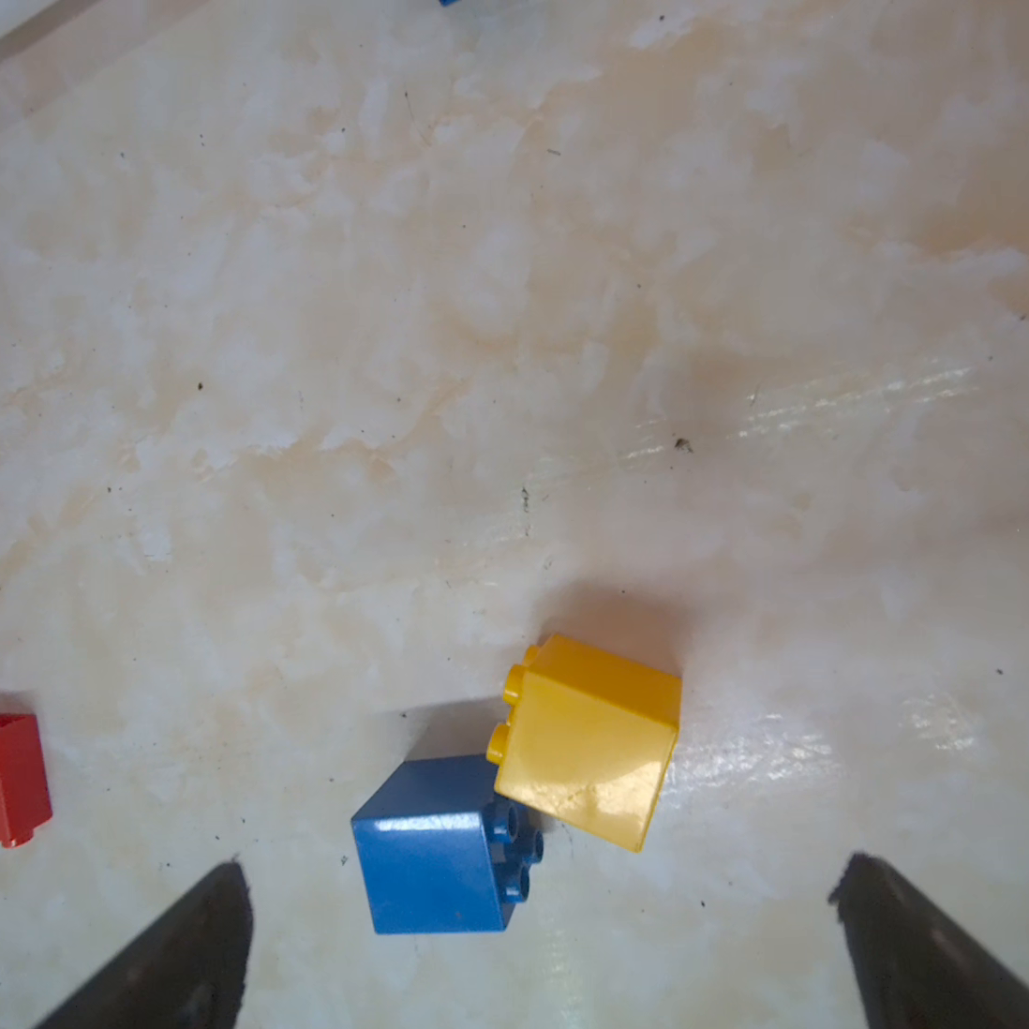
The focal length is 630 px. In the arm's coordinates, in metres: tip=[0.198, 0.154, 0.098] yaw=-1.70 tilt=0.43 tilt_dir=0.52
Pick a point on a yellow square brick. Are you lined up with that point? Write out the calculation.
Yellow square brick: at (583, 743)
Where the gripper would land: (600, 732)
Offset right in the picture: about -0.004 m
Offset up in the picture: about -0.002 m
Picture right, in the arm's axes = (cos(yaw), sin(yaw)) = (cos(-1.70), sin(-1.70)) = (-0.129, -0.992)
Picture up, in the arm's axes = (-sin(yaw), cos(yaw)) = (0.992, -0.129)
Move = offset right * picture right + offset up * picture up = -0.004 * (-0.129, -0.992) + (-0.002) * (0.992, -0.129) = (-0.001, 0.004) m
New position = tip + move = (0.198, 0.154) + (-0.001, 0.004) = (0.197, 0.158) m
Length of the move = sqrt((-0.001)^2 + 0.004^2) = 0.004 m
Lined up (within 0.02 m)? 0.004 < 0.02, so yes
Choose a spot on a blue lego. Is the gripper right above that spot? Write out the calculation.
Blue lego: at (446, 841)
Where the gripper would land: (600, 732)
Offset right in the picture: about -0.040 m
Offset up in the picture: about -0.031 m
Picture right, in the arm's axes = (cos(yaw), sin(yaw)) = (cos(-1.70), sin(-1.70)) = (-0.129, -0.992)
Picture up, in the arm's axes = (-sin(yaw), cos(yaw)) = (0.992, -0.129)
Move = offset right * picture right + offset up * picture up = -0.040 * (-0.129, -0.992) + (-0.031) * (0.992, -0.129) = (-0.026, 0.044) m
New position = tip + move = (0.198, 0.154) + (-0.026, 0.044) = (0.172, 0.198) m
Length of the move = sqrt((-0.026)^2 + 0.044^2) = 0.051 m
Lined up (within 0.02 m)? 0.051 >= 0.02, so no
